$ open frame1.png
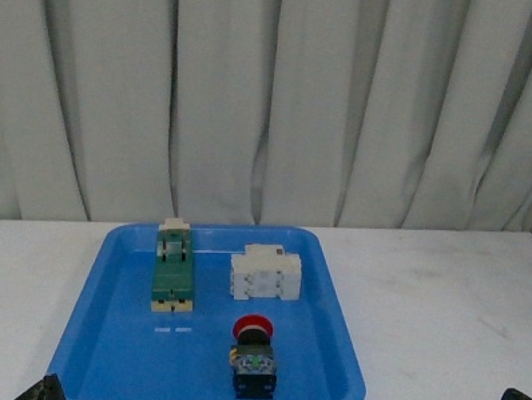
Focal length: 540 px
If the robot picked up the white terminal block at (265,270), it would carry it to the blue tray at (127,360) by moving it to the left in the frame.
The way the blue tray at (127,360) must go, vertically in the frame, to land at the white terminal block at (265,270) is up.
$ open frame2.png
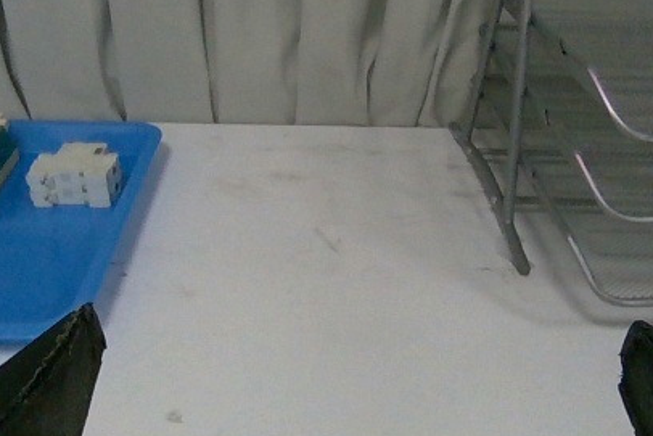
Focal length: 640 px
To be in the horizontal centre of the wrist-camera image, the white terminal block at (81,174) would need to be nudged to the right.
